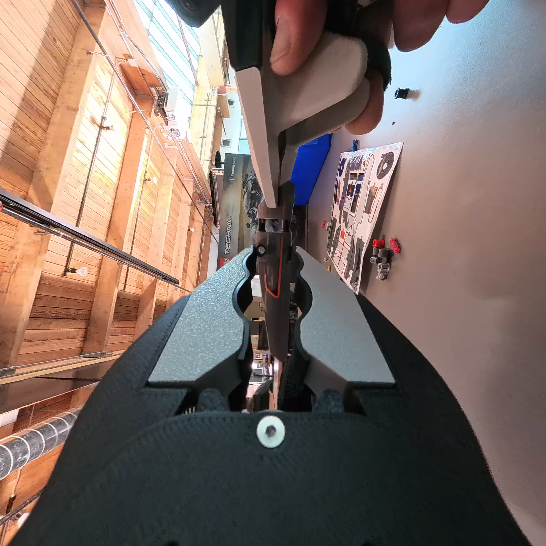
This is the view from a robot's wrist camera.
Input: From this vantage point, how far off is the surface at 118,324?
Output: 403 centimetres
Input: From this vantage point, how far off is the surface at 15,388?
Output: 177 centimetres
Input: From this vantage point, how far off is the surface at 252,115?
Output: 11 centimetres
Input: From this vantage point, how far off is the surface at 140,265?
Output: 386 centimetres
Input: From this vantage point, how far off is the surface at 283,60?
Output: 10 centimetres
Input: From this vantage point, how far off is the surface at 60,47?
Output: 273 centimetres
